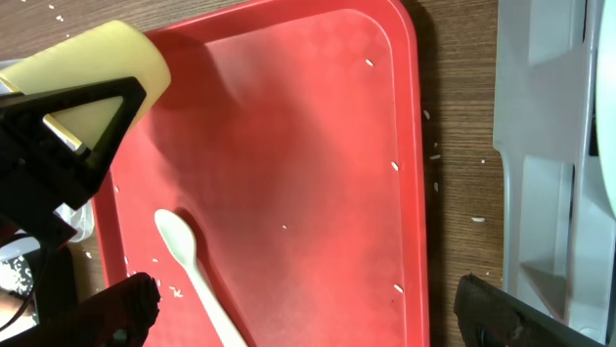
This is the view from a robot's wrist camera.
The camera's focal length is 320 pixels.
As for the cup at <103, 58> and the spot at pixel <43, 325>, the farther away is the cup at <103, 58>.
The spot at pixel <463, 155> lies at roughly 19.1 centimeters from the camera.
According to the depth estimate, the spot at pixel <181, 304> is 29.4 centimeters from the camera.
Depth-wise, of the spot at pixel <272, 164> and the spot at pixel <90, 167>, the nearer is the spot at pixel <90, 167>.
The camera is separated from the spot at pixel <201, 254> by 27.5 centimeters.
